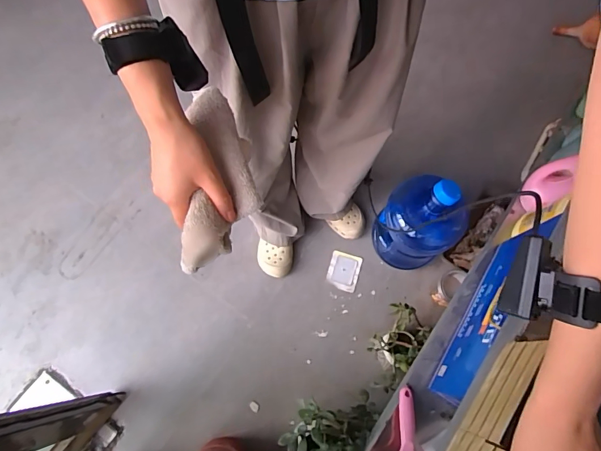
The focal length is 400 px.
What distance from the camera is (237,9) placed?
0.443m

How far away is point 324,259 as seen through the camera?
1180 millimetres

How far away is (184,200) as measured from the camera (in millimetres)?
401

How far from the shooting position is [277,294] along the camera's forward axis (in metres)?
1.130

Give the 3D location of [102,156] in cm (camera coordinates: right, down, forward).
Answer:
(-63.1, -21.9, 126.2)

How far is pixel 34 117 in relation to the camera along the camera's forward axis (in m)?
1.330

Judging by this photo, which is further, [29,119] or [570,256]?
[29,119]

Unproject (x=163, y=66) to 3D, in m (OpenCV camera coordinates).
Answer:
(-0.128, -0.148, 0.368)

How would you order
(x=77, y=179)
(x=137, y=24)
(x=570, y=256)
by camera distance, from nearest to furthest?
1. (x=570, y=256)
2. (x=137, y=24)
3. (x=77, y=179)

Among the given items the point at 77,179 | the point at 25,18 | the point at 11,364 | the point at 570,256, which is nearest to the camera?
the point at 570,256

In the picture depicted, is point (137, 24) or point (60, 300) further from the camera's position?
point (60, 300)

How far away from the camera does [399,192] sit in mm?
977

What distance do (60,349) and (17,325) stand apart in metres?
0.145

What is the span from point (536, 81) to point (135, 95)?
5.010 ft

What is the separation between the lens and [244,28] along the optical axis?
467 millimetres

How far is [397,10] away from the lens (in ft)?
1.701

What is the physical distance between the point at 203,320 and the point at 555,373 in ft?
3.073

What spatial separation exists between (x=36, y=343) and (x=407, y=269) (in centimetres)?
107.5

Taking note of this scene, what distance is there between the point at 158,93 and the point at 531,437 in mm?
423

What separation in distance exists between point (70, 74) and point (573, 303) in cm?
157.0

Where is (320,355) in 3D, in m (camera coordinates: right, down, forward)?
(0.056, 0.361, 1.101)

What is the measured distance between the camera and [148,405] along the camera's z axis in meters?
1.064

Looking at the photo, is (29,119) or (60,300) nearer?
(60,300)
